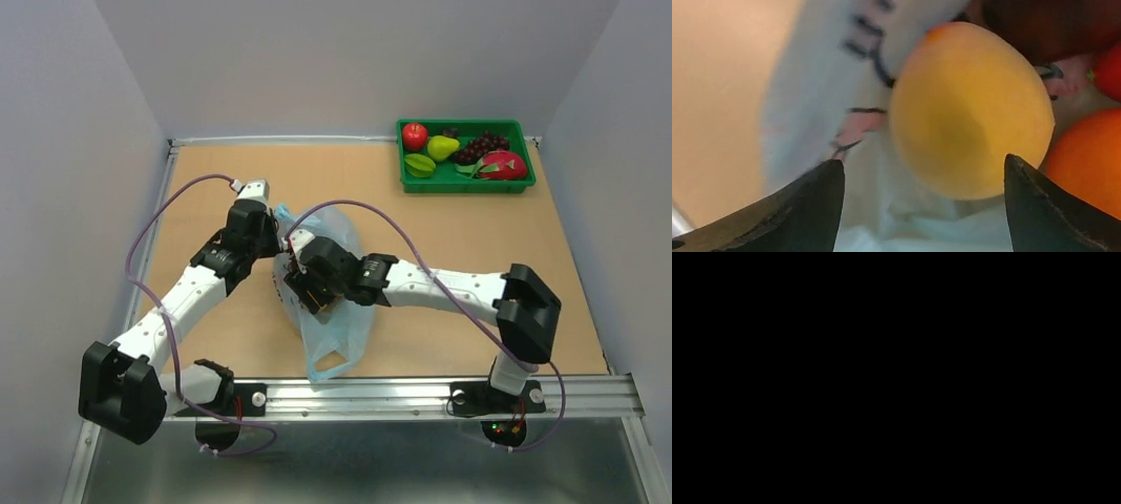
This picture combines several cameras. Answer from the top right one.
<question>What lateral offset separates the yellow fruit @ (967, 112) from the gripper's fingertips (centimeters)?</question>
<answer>right by 1.8 centimeters</answer>
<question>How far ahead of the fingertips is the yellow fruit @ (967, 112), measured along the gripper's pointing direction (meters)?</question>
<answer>approx. 0.030 meters</answer>
